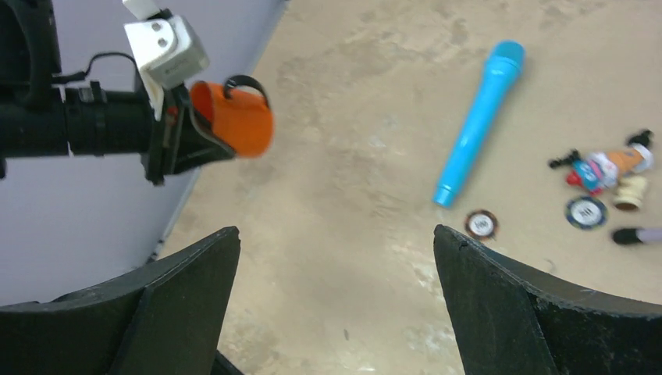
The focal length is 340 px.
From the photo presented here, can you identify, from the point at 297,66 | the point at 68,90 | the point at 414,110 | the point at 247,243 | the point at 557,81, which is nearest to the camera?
the point at 68,90

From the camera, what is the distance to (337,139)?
1.872ft

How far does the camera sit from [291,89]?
652 mm

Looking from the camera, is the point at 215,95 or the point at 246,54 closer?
the point at 215,95

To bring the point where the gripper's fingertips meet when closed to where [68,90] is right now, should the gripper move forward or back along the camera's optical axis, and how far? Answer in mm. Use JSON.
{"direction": "forward", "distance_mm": 120}

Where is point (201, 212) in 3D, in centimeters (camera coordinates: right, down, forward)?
(-26.9, 4.1, 66.9)

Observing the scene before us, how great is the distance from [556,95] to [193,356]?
50.0 cm

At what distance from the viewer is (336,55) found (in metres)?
0.625

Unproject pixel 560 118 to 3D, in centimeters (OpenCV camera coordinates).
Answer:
(28.4, -9.4, 42.6)

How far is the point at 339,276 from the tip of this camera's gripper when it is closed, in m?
0.364

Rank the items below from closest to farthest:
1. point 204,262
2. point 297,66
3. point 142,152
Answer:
1. point 204,262
2. point 142,152
3. point 297,66

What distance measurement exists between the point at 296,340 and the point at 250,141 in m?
0.299

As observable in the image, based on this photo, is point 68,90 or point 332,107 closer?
point 68,90

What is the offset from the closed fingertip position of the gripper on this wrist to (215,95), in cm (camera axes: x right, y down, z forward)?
(-13.1, -13.2, 22.1)

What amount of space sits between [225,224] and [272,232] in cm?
11.4

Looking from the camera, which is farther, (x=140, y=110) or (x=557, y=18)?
(x=557, y=18)

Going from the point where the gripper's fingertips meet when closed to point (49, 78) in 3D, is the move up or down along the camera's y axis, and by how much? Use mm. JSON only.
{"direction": "up", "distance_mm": 110}

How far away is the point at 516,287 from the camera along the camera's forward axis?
0.263 ft

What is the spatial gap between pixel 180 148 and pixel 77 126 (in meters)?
0.086

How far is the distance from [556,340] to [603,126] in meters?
0.450

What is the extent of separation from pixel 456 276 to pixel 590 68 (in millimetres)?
457

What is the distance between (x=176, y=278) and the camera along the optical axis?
0.299 ft

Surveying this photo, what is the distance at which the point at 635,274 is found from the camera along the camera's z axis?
1.152 feet

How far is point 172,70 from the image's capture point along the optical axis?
0.861 ft

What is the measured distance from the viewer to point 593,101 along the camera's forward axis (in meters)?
0.414

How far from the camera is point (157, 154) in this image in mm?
305

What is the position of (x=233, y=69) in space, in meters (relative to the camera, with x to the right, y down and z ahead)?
(-0.232, -0.274, 0.751)
